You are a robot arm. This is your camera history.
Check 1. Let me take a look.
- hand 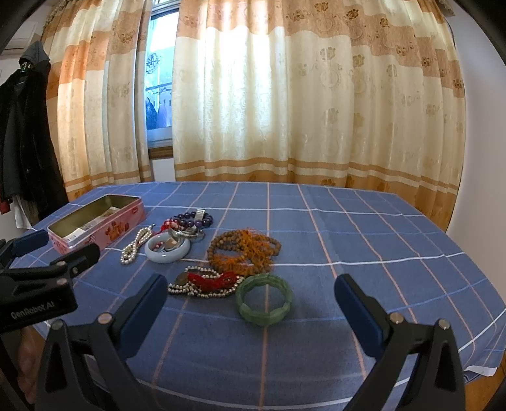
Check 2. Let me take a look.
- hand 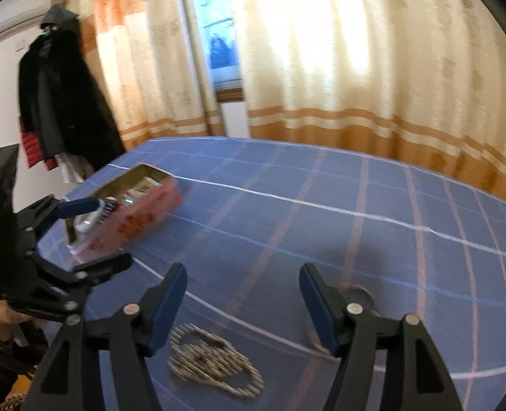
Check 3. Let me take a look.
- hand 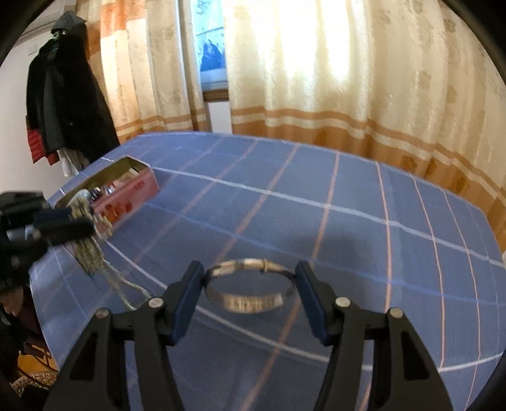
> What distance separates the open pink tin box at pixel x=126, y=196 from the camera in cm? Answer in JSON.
{"answer_cm": 26.1}
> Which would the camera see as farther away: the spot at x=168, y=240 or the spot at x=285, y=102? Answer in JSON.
{"answer": "spot at x=285, y=102"}
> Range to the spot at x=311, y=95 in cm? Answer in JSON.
{"answer_cm": 56.0}
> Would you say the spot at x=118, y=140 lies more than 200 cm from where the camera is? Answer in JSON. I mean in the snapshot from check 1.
{"answer": false}
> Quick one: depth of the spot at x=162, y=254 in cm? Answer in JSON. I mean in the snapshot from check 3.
{"answer_cm": 20.6}
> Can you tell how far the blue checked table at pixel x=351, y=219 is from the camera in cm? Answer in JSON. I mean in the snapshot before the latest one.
{"answer_cm": 25.4}
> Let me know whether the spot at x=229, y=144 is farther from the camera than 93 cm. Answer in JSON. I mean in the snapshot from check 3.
{"answer": false}
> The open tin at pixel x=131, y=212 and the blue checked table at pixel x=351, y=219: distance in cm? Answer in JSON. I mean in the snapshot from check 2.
{"answer_cm": 29.8}
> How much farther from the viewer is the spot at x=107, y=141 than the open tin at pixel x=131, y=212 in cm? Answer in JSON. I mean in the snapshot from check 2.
{"answer_cm": 69.8}
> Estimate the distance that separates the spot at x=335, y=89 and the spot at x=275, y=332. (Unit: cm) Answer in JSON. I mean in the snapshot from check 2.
{"answer_cm": 70.2}
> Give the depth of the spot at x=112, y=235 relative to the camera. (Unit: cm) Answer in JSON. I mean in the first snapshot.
{"answer_cm": 30.2}
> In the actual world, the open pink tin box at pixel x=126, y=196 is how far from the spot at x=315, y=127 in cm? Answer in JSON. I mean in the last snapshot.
{"answer_cm": 65.8}
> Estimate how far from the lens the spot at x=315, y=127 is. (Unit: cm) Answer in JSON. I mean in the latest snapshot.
{"answer_cm": 64.4}
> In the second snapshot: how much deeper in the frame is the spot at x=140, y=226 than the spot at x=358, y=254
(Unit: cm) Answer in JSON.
{"answer_cm": 7.5}
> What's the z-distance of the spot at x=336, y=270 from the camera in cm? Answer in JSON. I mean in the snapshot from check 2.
{"answer_cm": 19.8}
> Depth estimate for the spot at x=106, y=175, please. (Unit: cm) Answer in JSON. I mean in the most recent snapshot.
{"answer_cm": 33.3}
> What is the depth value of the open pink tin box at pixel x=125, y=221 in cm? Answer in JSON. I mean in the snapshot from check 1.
{"answer_cm": 33.3}
